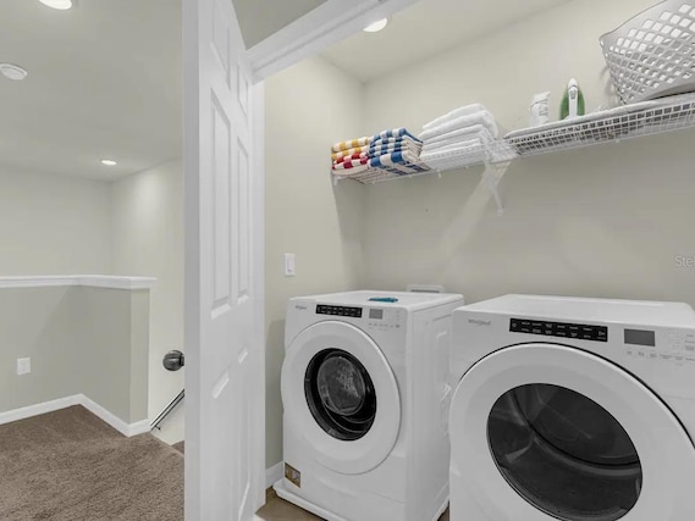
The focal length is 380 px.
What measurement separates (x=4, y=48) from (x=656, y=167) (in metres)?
3.34

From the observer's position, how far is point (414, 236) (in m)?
2.26

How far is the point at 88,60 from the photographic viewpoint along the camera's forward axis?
2.26 m

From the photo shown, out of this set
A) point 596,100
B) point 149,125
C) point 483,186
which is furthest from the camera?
point 149,125

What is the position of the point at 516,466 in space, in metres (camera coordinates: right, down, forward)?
(0.51, 0.62, 1.14)

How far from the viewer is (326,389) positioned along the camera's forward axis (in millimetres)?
1687

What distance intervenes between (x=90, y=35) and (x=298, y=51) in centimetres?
140

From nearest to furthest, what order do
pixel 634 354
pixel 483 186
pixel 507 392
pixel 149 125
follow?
pixel 634 354 < pixel 507 392 < pixel 483 186 < pixel 149 125

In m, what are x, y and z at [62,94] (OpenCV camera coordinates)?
(-2.06, -1.20, 2.72)

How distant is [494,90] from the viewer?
1.98 meters

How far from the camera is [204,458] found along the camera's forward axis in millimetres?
912

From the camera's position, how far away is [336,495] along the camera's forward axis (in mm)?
1570

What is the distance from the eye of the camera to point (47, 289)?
9.47ft

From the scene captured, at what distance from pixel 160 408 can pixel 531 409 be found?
4608 mm

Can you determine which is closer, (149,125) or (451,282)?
(451,282)

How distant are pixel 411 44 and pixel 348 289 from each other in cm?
145

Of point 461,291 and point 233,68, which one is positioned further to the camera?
point 461,291

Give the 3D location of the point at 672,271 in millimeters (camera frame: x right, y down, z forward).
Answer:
(1315, 44, 1528)

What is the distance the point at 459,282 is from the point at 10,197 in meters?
5.53

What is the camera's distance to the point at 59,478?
1963 mm

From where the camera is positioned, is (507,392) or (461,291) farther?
(461,291)

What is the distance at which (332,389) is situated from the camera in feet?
5.53

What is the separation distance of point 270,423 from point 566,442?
1.28 metres
